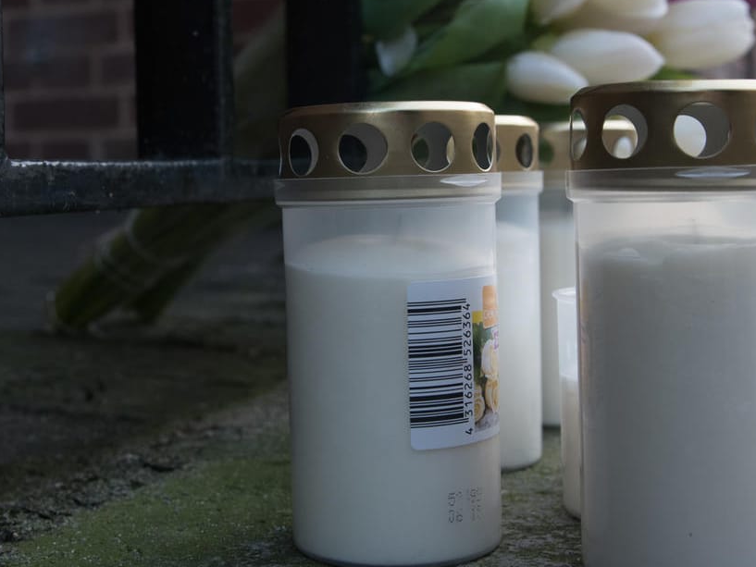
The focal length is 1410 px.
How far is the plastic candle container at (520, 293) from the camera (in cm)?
47.5
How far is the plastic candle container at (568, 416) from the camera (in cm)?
43.9
